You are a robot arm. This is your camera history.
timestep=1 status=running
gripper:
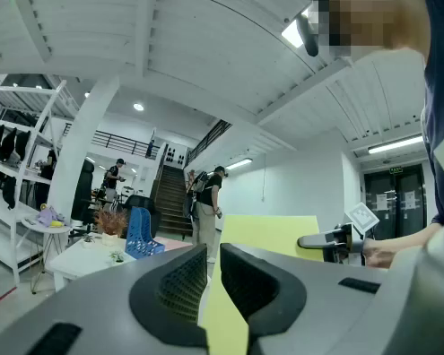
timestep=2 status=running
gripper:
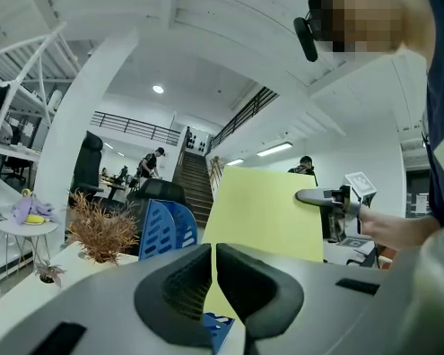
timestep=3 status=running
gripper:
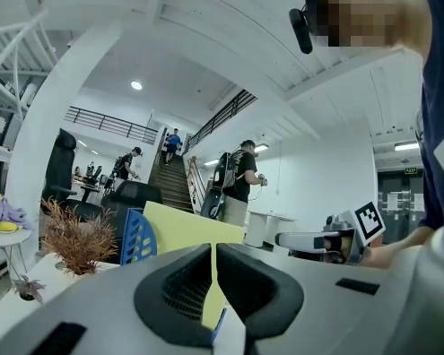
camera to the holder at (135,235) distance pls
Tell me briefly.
Looks like 0.24 m.
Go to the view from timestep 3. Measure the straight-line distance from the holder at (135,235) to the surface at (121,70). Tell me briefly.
Best guess: 6.95 m.
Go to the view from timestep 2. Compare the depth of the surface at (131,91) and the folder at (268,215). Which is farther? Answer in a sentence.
The surface at (131,91) is the farther one.
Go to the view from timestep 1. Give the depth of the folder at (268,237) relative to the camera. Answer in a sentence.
It's about 0.29 m away.
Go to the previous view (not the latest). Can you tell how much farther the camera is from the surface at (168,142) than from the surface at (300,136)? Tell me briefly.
by 3.38 m
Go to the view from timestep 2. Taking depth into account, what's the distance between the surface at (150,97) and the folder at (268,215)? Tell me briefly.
Just about 7.97 m.
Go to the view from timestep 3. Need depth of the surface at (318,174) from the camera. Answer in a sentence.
Its depth is about 2.29 m.
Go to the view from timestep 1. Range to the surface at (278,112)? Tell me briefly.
1.87 m or so.
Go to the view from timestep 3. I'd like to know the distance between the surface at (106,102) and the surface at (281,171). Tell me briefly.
About 7.70 m, straight-line.
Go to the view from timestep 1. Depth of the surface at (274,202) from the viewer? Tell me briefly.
3.04 m, roughly.
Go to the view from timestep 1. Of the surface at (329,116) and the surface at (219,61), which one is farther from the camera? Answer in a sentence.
The more distant is the surface at (329,116).
